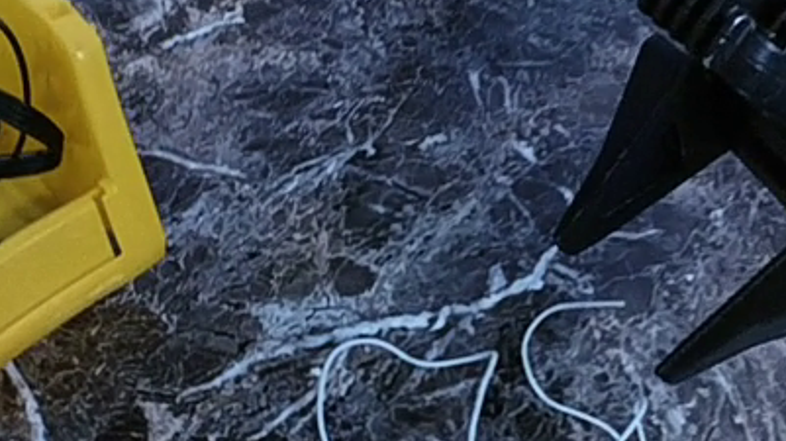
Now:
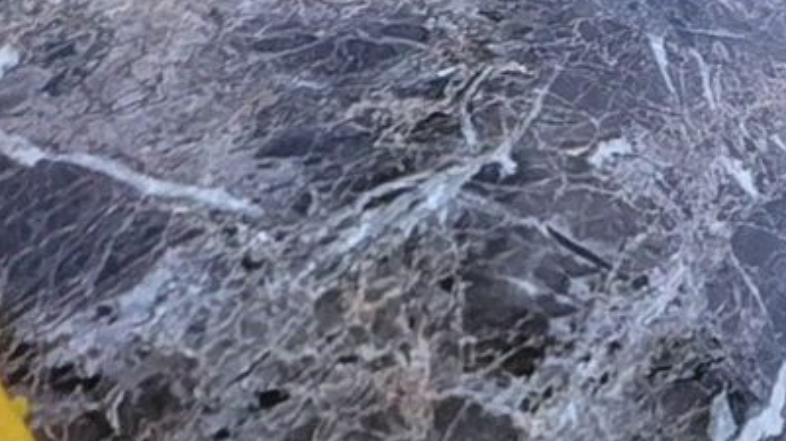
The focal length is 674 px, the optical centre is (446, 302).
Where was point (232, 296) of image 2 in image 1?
[234, 212]
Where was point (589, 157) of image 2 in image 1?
[418, 145]
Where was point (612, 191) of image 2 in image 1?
[431, 161]
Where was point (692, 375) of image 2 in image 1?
[477, 254]
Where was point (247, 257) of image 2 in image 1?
[240, 196]
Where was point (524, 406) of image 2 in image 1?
[376, 262]
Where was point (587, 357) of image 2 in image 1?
[411, 242]
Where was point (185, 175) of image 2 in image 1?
[208, 160]
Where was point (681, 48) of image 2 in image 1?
[491, 76]
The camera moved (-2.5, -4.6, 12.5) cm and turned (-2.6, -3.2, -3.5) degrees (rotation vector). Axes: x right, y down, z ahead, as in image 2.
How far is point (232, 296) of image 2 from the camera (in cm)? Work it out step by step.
Match in image 1: (234, 212)
Lens distortion: too large to triangulate
Estimated depth: about 10.8 cm
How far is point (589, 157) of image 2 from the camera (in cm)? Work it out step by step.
Match in image 1: (418, 145)
Lens distortion: small
With the camera's turn undone = (418, 145) rotated by (2.6, 3.2, 3.5) degrees = (466, 112)
Parallax in x = 466 - 589 = -123 px
Pixels from centre = 466 - 446 = 20 px
Depth = (focal length * move right - pixels from centre * move ahead) / parallax = (674 * (-2.5) - 20 * 12.5) / (-123) = (-1685 - 250) / (-123) = -1935 / (-123) = 15.7 cm
